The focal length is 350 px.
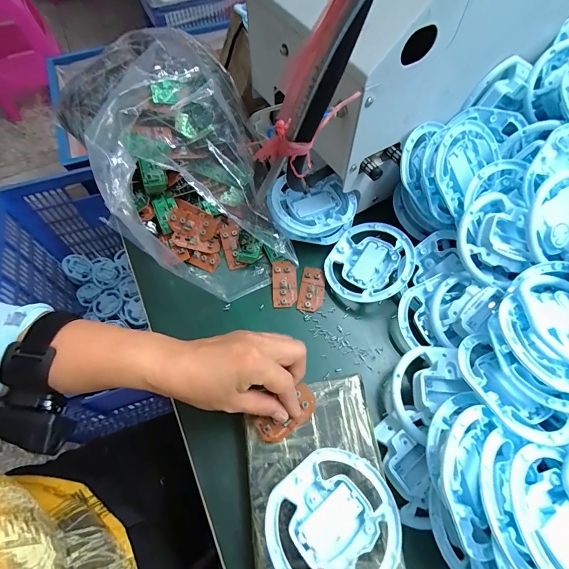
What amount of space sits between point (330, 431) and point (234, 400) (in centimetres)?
10.3

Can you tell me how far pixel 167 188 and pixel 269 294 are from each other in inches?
7.65

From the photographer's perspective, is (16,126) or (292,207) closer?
(292,207)

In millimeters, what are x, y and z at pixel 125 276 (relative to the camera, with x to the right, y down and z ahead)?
(-580, -30, 1274)

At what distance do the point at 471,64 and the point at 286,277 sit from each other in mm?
303

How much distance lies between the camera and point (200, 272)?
451mm

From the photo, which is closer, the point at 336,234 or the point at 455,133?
the point at 455,133

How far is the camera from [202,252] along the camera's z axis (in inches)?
17.82

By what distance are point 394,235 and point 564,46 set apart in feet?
0.987

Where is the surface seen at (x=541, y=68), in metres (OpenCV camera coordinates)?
(0.309, -0.259, 0.421)

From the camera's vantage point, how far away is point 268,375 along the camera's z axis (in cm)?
28.8

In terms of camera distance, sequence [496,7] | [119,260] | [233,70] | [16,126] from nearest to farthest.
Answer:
[496,7] < [233,70] < [119,260] < [16,126]

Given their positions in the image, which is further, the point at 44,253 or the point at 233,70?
the point at 44,253

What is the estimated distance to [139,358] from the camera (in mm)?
288

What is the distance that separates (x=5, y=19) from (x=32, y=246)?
1.084m

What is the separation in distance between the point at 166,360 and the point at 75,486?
0.569 ft

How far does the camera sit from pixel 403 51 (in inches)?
11.78

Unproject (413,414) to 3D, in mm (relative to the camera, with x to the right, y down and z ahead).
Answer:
(124, 125, 337)

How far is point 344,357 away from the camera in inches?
15.58

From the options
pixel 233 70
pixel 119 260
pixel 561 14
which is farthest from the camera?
pixel 119 260

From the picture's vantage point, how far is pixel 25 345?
0.278 m

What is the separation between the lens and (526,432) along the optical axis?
0.280 meters

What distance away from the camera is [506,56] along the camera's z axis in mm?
392
